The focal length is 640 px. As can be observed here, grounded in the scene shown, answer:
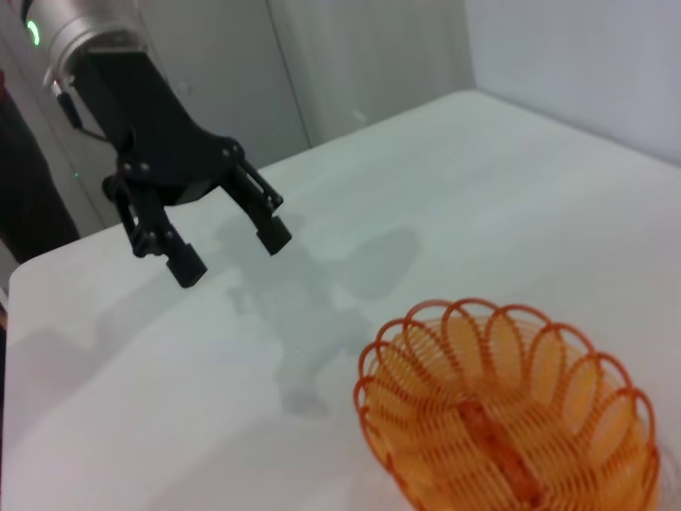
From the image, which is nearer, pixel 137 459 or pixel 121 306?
pixel 137 459

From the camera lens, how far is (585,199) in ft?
1.97

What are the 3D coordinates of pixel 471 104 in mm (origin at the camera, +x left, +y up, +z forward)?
(-162, 199, 842)

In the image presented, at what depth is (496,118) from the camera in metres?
0.79

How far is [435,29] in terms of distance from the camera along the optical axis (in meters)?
1.12

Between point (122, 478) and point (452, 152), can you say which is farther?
point (452, 152)

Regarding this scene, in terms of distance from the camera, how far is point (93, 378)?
20.59 inches

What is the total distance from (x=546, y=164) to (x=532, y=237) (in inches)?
5.47

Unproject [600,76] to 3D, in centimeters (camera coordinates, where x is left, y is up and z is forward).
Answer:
(-25.2, 18.1, 64.8)

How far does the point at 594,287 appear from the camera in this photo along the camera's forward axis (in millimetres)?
494

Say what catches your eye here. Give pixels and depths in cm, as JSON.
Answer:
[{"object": "yellow basket", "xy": [510, 418], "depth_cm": 36.3}]

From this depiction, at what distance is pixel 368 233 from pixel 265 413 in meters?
0.23

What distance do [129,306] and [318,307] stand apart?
0.19 metres

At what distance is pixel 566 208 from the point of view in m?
0.59

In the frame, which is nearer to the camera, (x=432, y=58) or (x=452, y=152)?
(x=452, y=152)

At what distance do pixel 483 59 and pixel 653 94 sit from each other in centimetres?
27.0

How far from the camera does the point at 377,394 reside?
0.37m

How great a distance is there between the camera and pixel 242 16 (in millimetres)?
1782
